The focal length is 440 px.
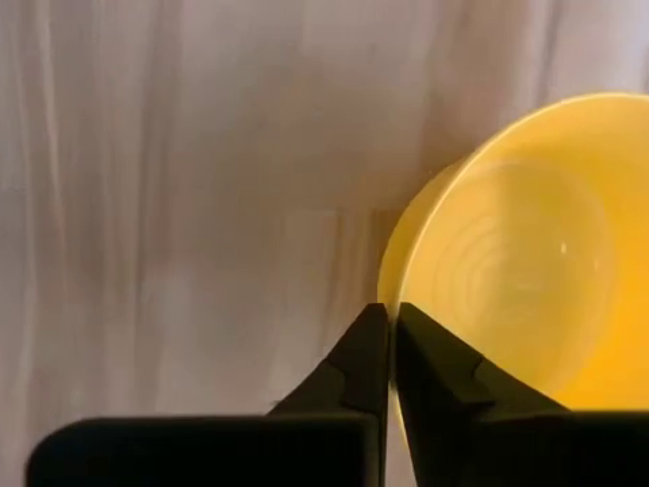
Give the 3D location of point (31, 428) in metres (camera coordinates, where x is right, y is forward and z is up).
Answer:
(-0.090, 0.140, -0.057)

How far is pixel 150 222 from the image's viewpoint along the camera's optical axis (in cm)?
13.7

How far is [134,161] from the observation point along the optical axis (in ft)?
0.439

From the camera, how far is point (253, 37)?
13.5 centimetres

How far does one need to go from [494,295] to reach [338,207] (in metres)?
0.065

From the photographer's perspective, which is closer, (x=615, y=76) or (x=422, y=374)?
(x=422, y=374)

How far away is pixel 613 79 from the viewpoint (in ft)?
0.542

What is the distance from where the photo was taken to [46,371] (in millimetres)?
138

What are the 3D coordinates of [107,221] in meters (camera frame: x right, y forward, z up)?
(-0.064, 0.135, 0.007)

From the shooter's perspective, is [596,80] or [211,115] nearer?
[211,115]

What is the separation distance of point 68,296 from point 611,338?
0.181 m

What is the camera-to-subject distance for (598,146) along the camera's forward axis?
0.130 meters

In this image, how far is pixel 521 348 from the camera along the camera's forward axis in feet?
0.516

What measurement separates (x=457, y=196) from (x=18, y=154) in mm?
132

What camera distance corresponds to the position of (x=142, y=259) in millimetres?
139

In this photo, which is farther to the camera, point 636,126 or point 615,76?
point 615,76

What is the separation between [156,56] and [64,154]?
0.127ft
